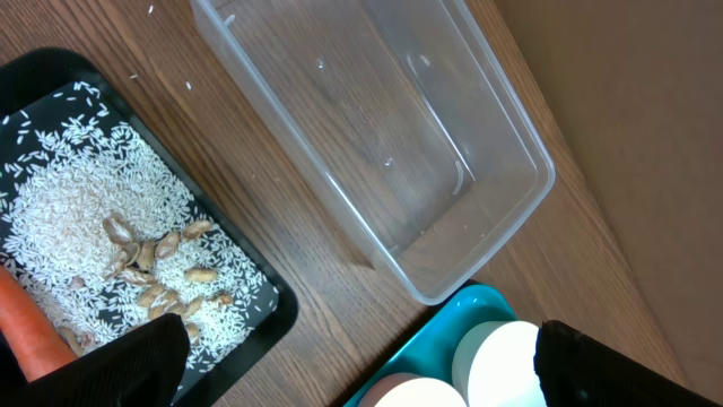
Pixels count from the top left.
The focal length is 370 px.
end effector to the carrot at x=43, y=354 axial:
0.108 m
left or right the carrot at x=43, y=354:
left
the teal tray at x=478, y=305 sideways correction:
0.133 m to the right
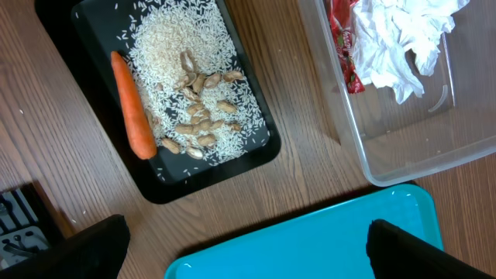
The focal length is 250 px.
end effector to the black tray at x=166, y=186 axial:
0.216 m
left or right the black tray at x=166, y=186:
left
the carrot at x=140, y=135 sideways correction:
0.133 m to the left
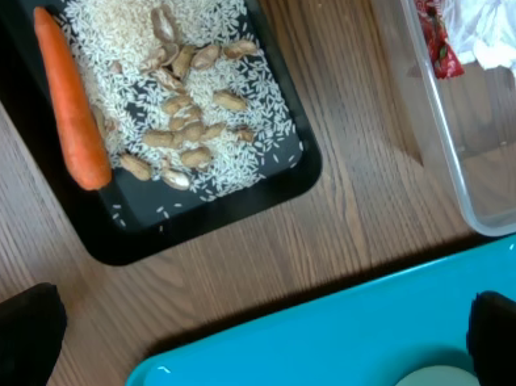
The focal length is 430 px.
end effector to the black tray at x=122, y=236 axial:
0.215 m
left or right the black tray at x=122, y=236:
left
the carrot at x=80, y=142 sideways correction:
0.136 m to the left
